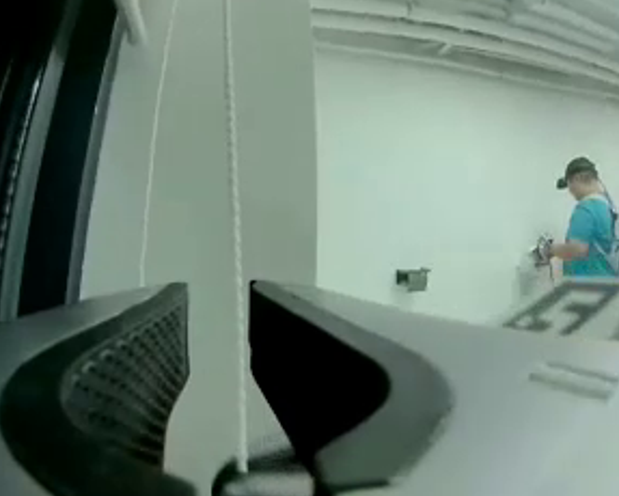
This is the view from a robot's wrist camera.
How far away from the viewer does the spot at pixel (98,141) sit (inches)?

10.0 in

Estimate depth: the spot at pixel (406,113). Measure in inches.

88.0 in

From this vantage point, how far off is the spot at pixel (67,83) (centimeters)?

22.1 cm

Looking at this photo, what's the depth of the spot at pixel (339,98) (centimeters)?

207.8 cm

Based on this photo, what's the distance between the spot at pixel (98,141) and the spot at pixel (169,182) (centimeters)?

8.2 cm

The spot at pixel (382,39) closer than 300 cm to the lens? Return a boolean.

True

